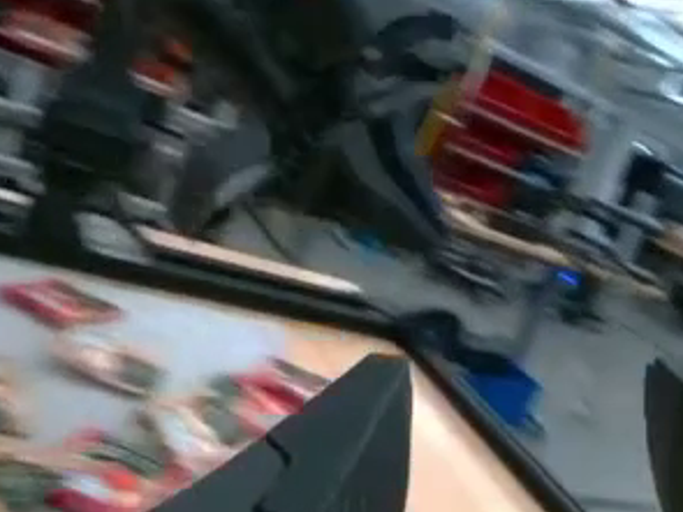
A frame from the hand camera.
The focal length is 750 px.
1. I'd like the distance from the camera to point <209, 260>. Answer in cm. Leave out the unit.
81
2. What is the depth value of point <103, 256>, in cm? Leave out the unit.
71
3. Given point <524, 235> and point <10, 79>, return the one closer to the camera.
point <10, 79>
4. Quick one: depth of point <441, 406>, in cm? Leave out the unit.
72
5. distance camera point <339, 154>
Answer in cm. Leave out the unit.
35
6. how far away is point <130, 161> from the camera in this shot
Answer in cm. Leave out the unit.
68
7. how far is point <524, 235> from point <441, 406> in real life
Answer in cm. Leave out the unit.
252
